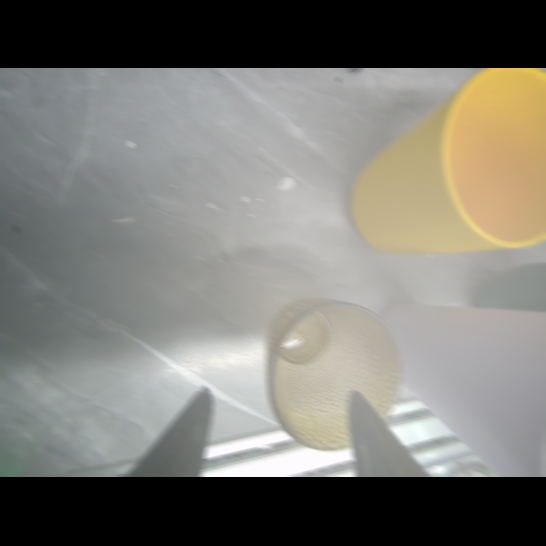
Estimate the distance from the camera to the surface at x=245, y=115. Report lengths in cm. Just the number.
18.4

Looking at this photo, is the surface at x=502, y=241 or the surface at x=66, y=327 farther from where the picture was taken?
surface at x=66, y=327

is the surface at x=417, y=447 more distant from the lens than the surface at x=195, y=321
Yes.

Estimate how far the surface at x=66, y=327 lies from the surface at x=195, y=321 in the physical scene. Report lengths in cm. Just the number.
9.1

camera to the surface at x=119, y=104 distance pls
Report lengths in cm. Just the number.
17.3

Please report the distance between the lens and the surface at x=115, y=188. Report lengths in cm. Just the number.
17.4

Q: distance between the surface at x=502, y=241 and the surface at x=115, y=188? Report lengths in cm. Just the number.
23.8

